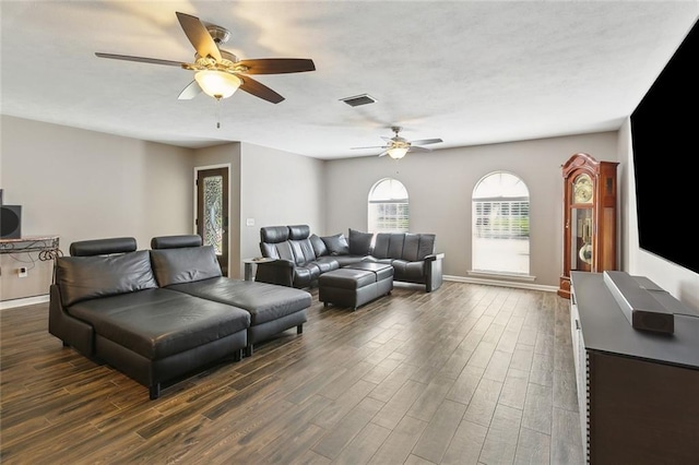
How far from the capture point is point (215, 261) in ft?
14.0

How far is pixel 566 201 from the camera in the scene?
5066 millimetres

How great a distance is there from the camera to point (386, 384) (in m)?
2.54

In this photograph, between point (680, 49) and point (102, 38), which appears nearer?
point (680, 49)

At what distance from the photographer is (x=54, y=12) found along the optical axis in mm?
2166

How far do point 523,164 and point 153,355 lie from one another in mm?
6077

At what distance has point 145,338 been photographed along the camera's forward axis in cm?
226

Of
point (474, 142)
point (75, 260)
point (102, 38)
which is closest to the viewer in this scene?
point (102, 38)

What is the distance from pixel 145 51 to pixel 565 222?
18.8 ft

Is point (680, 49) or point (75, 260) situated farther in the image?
point (75, 260)

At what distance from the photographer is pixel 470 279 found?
6367 mm

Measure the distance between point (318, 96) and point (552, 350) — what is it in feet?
11.7

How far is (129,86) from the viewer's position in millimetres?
3432

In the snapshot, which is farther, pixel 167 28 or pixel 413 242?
pixel 413 242

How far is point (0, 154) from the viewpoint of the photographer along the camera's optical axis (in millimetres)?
4422

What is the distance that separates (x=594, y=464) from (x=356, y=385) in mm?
1490

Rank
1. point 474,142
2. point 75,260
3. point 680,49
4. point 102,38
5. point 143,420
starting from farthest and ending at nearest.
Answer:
1. point 474,142
2. point 75,260
3. point 102,38
4. point 143,420
5. point 680,49

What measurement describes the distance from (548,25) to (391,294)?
4105 millimetres

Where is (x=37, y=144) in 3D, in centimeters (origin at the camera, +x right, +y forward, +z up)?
(-451, 473, 127)

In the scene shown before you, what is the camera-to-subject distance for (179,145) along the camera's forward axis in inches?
255

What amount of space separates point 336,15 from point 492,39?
120 cm

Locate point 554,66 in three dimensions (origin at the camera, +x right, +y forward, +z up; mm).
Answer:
(1816, 2904, 1477)

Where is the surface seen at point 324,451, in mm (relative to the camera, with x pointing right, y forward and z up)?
(-136, 1812, -1212)
